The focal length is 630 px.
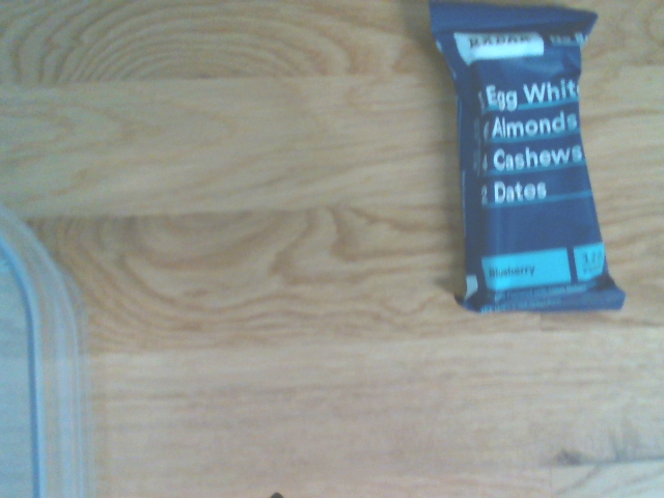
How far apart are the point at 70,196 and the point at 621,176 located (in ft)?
0.713

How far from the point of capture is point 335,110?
9.89 inches

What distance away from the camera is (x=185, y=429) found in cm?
24.1

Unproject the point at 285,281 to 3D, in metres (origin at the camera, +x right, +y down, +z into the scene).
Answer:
(-0.019, 0.015, 0.246)

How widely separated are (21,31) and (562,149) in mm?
212

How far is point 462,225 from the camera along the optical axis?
250 mm

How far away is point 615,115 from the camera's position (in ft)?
0.840

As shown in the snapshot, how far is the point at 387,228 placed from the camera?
249 mm

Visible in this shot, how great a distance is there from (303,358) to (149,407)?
0.200 ft

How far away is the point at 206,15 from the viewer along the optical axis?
0.252 metres

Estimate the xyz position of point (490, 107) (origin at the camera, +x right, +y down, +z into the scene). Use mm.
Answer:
(57, -50, 232)

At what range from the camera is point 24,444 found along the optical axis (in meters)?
0.238

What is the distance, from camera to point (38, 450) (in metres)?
0.236

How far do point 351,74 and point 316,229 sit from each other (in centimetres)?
6.4

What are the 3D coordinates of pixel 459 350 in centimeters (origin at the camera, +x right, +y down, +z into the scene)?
(4.9, 4.2, 24.8)

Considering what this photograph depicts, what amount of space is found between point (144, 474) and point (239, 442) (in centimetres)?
3.7

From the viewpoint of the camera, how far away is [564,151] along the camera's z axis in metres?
0.234

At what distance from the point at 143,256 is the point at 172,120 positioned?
54 mm
